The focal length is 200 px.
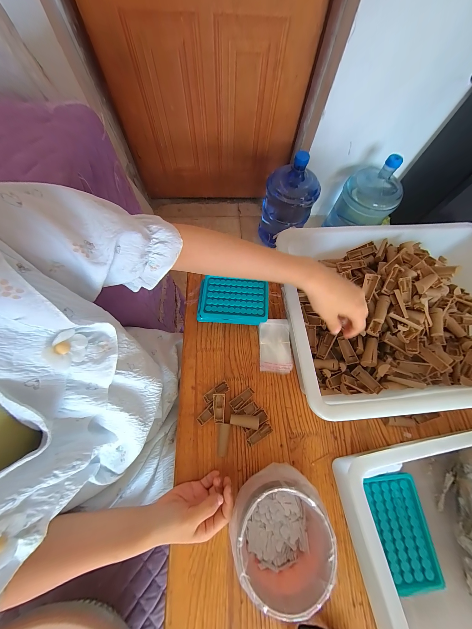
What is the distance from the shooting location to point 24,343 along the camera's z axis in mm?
190

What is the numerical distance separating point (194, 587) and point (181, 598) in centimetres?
1.9

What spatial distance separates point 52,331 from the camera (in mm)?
207

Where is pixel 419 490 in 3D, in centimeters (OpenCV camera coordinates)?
(30.9, 29.6, 34.3)

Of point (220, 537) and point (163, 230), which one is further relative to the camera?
point (220, 537)

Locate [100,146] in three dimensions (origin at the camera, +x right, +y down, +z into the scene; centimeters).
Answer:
(-20.3, -25.2, 30.6)

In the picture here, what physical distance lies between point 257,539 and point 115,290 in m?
0.44

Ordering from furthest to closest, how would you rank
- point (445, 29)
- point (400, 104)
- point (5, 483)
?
point (400, 104) > point (445, 29) > point (5, 483)

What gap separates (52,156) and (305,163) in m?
0.82

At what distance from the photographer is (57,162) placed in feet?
0.85

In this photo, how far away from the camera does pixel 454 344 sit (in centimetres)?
37.6

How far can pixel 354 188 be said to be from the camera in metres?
1.02

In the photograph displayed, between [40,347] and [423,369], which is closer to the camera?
[40,347]

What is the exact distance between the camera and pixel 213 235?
28.7cm

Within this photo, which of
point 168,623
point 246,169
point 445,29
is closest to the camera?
point 168,623

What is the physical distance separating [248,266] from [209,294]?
15.0 cm

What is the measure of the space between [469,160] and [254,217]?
0.94 meters

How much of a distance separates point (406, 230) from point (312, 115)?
0.78 meters

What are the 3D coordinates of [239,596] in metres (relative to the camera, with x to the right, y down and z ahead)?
(0.005, 0.390, 0.283)

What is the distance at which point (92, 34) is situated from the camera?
69.9cm

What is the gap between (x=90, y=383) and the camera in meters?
0.25

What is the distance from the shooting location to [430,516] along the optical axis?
1.075ft

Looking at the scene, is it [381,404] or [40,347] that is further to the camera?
[381,404]
